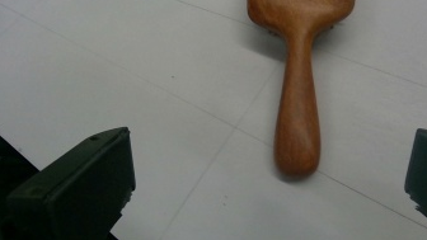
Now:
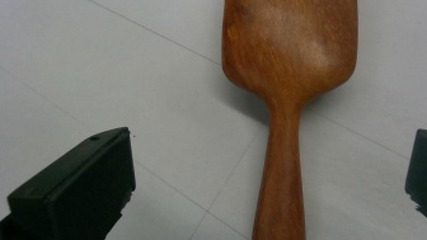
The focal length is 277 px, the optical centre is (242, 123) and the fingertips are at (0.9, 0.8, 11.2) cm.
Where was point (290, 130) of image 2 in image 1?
[303, 50]
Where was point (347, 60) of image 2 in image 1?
out of view
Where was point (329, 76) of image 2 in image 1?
[334, 10]
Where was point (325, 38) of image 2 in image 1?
out of view
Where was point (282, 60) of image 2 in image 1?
out of view
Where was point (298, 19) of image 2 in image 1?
out of view
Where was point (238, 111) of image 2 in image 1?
[259, 53]
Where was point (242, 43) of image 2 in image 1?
out of view
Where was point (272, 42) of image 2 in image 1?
out of view
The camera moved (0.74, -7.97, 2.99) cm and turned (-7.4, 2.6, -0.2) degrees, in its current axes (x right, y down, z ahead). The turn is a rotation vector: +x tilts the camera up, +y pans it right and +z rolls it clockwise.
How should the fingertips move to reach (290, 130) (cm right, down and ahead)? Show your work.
Match in image 1: (303, 50)
Lens distortion: small
Corrected for the turn = (303, 50) rotated by (7.4, -2.6, 0.2) degrees = (293, 11)
Shift in y = 11 - 130 = -119 px
Pixels from centre = 11 - 123 = -112 px
Depth = (focal length × move down - pixels from centre × move ahead) / shift = (277 × (-7.97) - (-112) × 2.99) / (-119) = (-2207.69 - (-334.88)) / (-119) = -1872.81 / (-119) = 15.7 cm
Right of the camera = (x - centre x) × depth / focal length = (290 - 242) × 15.7 / 277 = 2.7 cm
Down from the camera = (y - centre y) × depth / focal length = (130 - 123) × 15.7 / 277 = 0.4 cm
Offset = (right, down, depth) - fingertips = (2.7, 0.4, 15.7) - (0.9, 0.8, 11.2) = (1.8, -0.4, 4.5) cm
Between the fingers? no
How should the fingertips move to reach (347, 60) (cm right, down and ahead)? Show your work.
Match in image 1: out of view, so can't triangulate
Estimated depth ≈ 15.9 cm
Right of the camera = (x - centre x) × depth / focal length = (347 - 242) × 15.9 / 277 = 6.0 cm
Down from the camera = (y - centre y) × depth / focal length = (60 - 123) × 15.9 / 277 = -3.6 cm
Offset = (right, down, depth) - fingertips = (6.0, -3.6, 15.9) - (0.9, 0.8, 11.2) = (5.1, -4.4, 4.7) cm
Between the fingers? no
